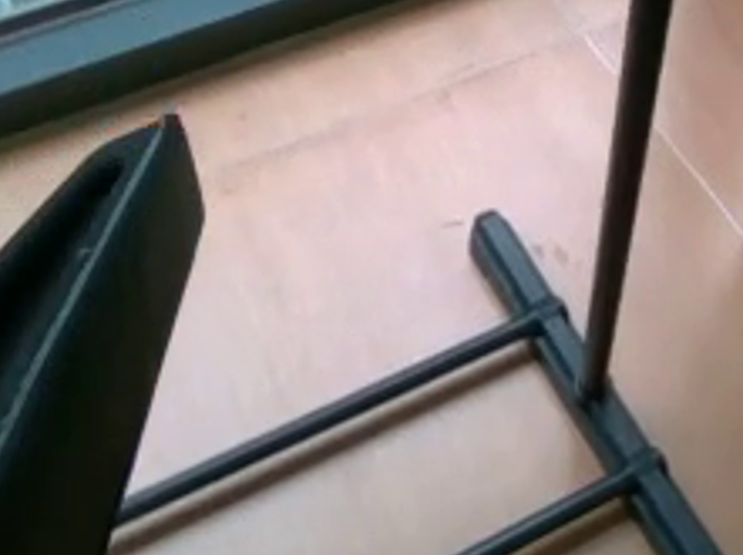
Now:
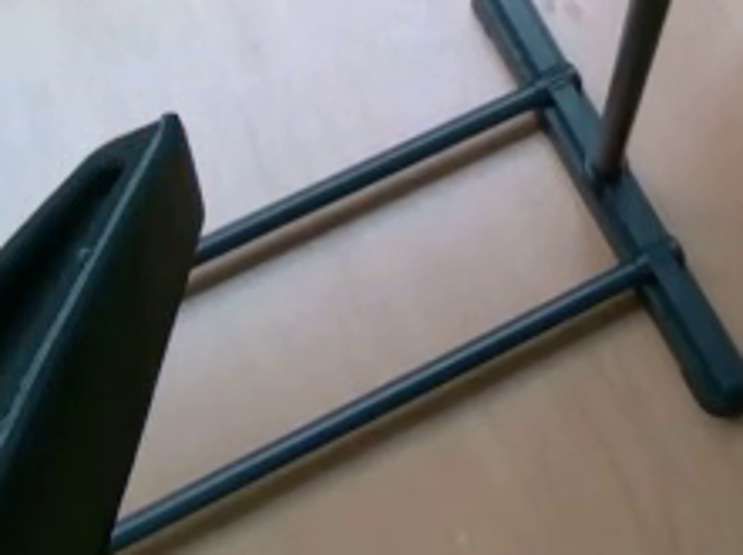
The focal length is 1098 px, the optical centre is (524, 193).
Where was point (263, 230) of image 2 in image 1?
[282, 445]
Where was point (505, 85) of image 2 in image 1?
[500, 317]
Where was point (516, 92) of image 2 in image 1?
[509, 322]
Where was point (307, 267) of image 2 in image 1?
[317, 484]
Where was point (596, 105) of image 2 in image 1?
[581, 328]
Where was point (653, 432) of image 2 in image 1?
out of view
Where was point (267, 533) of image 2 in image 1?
out of view
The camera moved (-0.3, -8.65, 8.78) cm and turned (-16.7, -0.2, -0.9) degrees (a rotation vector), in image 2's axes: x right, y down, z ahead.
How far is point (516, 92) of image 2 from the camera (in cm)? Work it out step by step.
In image 1: (509, 322)
Lens distortion: small
Without the rotation = (509, 322) rotated by (16.7, 0.2, 0.9) degrees = (513, -1)
Parallax in y = -1 - 92 = -93 px
Pixels from centre = -1 - 193 = -194 px
Depth = (focal length · move down - pixels from centre · move ahead) / parallax = (1098 · (-8.65) - (-194) · 8.78) / (-93) = (-9497.7 - (-1703.32)) / (-93) = -7794.38 / (-93) = 83.8 cm
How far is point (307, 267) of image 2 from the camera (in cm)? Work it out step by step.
In image 1: (317, 484)
Lens distortion: small
Without the rotation = (317, 484) rotated by (16.7, 0.2, 0.9) degrees = (326, 154)
Parallax in y = 154 - 267 = -113 px
Pixels from centre = 154 - 193 = -39 px
Depth = (focal length · move down - pixels from centre · move ahead) / parallax = (1098 · (-8.65) - (-39) · 8.78) / (-113) = (-9497.7 - (-342.42)) / (-113) = -9155.28 / (-113) = 81.0 cm
